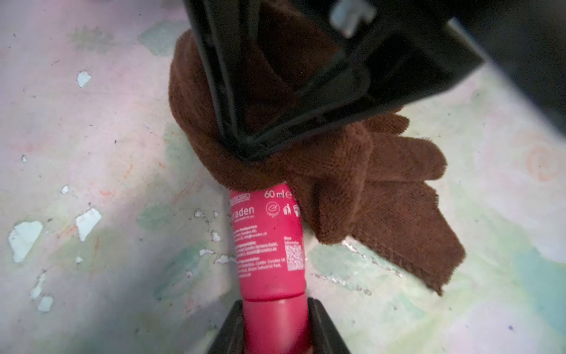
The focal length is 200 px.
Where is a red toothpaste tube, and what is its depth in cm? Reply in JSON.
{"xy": [266, 211], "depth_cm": 8.0}
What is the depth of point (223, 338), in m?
0.068
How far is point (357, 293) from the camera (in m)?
0.098
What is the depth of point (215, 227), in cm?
10.6
